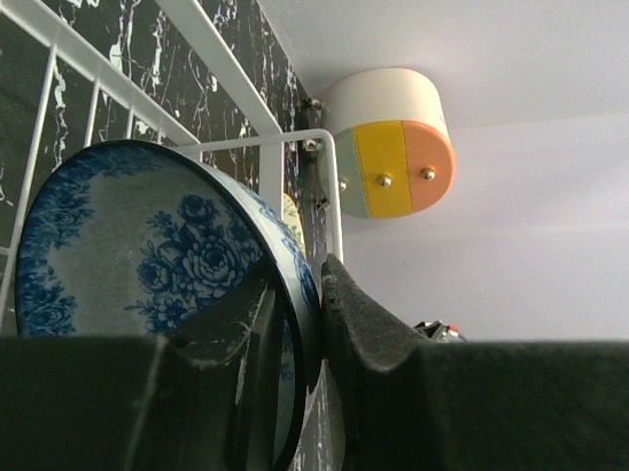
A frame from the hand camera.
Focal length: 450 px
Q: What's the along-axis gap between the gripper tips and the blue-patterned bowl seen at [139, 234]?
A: 1.6 cm
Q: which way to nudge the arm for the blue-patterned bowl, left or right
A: left
